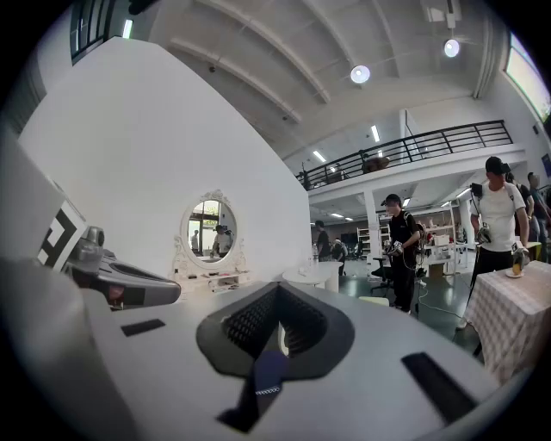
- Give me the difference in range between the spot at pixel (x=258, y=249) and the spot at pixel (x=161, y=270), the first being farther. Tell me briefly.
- By about 69 centimetres.
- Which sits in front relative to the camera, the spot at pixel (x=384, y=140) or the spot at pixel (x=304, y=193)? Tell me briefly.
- The spot at pixel (x=304, y=193), it seems.
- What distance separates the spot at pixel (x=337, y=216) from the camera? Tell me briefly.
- Depth: 553 centimetres.
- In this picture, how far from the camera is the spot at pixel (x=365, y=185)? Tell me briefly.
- Estimated at 322 centimetres.
